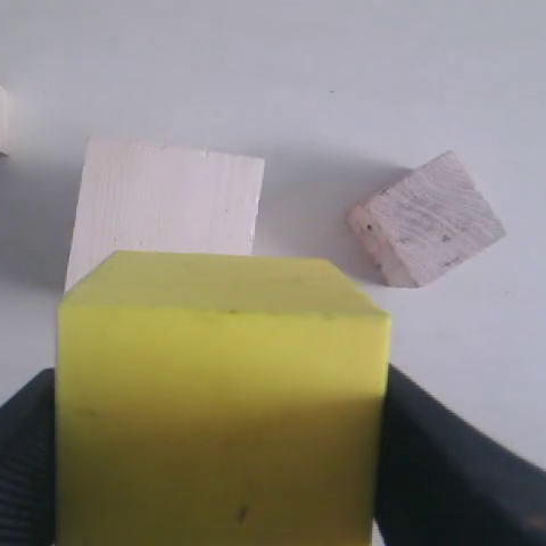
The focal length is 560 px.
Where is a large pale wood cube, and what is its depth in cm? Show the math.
Position in the image: (149, 196)
Opposite edges: (77, 212), (253, 235)
Apparent size = √((253 - 77)² + (235 - 212)²) = 177 px
Real size ≈ 7.8 cm
Depth = focal length · real size / apparent size = 560 · 7.8 / 177 = 24.7 cm
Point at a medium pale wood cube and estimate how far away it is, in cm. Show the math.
Position in the image: (425, 224)
Opposite edges: (372, 257), (478, 191)
Apparent size = √((478 - 372)² + (257 - 191)²) = 125 px
Real size ≈ 6.3 cm
Depth = focal length · real size / apparent size = 560 · 6.3 / 125 = 28.2 cm
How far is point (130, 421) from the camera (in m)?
0.092
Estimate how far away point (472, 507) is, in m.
0.069
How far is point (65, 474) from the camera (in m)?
0.094
